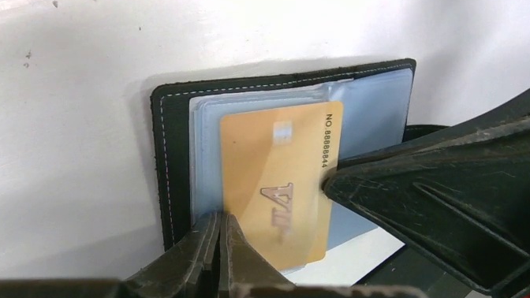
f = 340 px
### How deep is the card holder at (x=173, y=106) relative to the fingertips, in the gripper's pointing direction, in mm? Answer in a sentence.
The remaining forward travel before the fingers are even with the card holder at (x=173, y=106) is 17 mm.

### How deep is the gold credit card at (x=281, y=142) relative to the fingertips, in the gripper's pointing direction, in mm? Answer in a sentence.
The remaining forward travel before the fingers are even with the gold credit card at (x=281, y=142) is 23 mm.

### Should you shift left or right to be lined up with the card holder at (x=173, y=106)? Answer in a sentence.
With respect to the fingers, the card holder at (x=173, y=106) is located on the left.

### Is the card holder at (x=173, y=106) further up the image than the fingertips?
Yes.

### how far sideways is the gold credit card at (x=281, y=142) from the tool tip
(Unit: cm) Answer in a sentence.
The side-to-side move that centers the gripper on the gold credit card at (x=281, y=142) is 2.6 cm to the right.

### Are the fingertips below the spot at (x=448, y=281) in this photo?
No.

